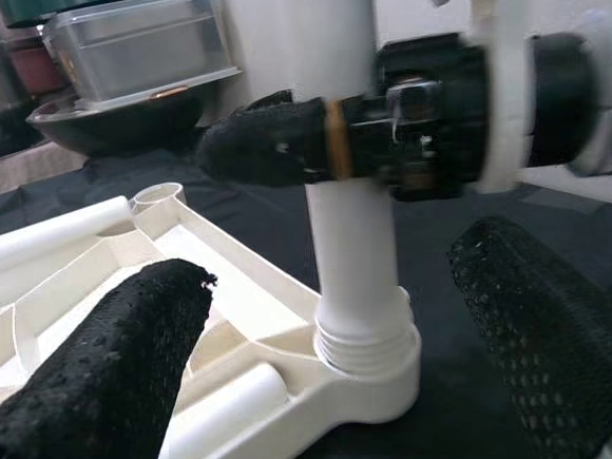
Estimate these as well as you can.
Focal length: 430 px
(1) The surface at x=240, y=375 — depth?
Solution: about 222 mm
(2) Which is nearer to the camera, would you say: the surface at x=88, y=118 or the surface at x=501, y=100?
Solution: the surface at x=501, y=100
(3) Roughly how far is the surface at x=312, y=95 from the surface at x=501, y=100 in the actual scene?
Solution: about 62 mm
(4) Next, the distance between the surface at x=425, y=112 and the surface at x=88, y=118.
Solution: about 716 mm
(5) Does the surface at x=425, y=112 lie beyond 190 mm of the camera? Reply YES or NO.
Solution: NO
(6) Tell me the distance from the viewpoint to the surface at x=309, y=140.
Solution: about 144 mm
